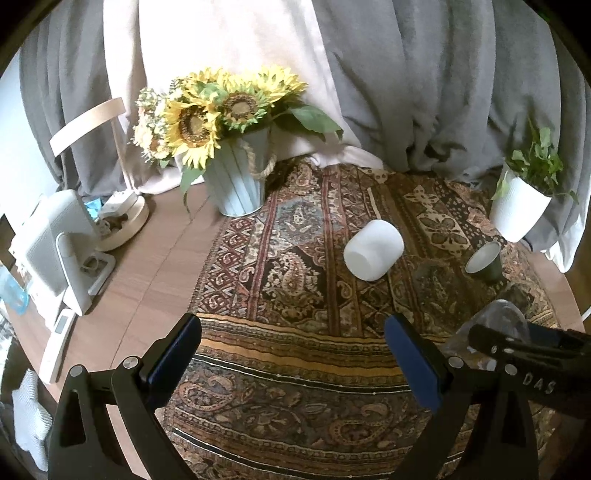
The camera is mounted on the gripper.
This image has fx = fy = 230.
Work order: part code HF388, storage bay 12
<question>Measured from the camera, is the smooth wood-grain desk at column 148, row 259 farther than the surface at column 142, row 177?</question>
<answer>No.</answer>
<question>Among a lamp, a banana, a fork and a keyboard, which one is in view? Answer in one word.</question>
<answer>Lamp</answer>
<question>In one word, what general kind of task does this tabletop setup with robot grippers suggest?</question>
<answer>Manipulation</answer>
<question>Checking: how far is the white cup at column 373, row 249 from my camera right now (mm)?</question>
<answer>273 millimetres.</answer>
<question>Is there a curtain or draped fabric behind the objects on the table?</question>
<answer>Yes, there is.</answer>
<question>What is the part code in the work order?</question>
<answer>HF388</answer>
